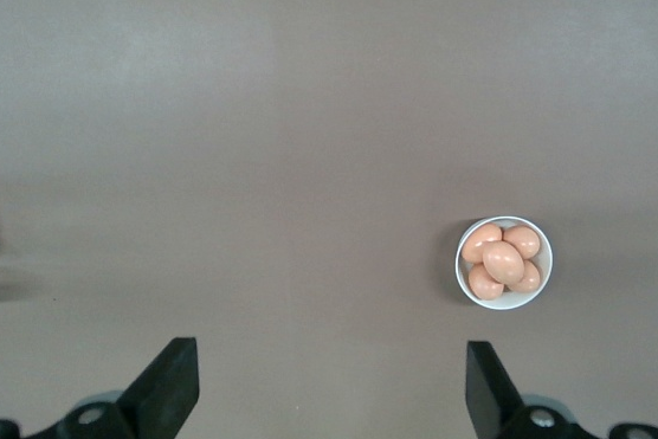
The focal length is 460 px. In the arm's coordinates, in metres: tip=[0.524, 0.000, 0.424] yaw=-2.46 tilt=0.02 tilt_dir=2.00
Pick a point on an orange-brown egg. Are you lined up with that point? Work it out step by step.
Orange-brown egg: pixel (483, 285)
Going straight down, the gripper lands at: (356, 186)
Error right in the image ≈ 0.154 m
Error up in the image ≈ -0.117 m
Image right, in the arm's axes = (cos(yaw), sin(yaw)) = (cos(-2.46), sin(-2.46)) = (-0.777, -0.630)
Image up, in the arm's axes = (-sin(yaw), cos(yaw)) = (0.630, -0.777)
Move = error right × image right + error up × image up = 0.154 × (-0.777, -0.630) + (-0.117) × (0.630, -0.777) = (-0.193, -0.006) m
Target = tip + move = (0.524, 0.000) + (-0.193, -0.006) = (0.331, -0.006) m
Length of the move = √((-0.193)² + (-0.006)²) = 0.193 m
Lined up (within 0.02 m)? 0.193 ≥ 0.02, so no
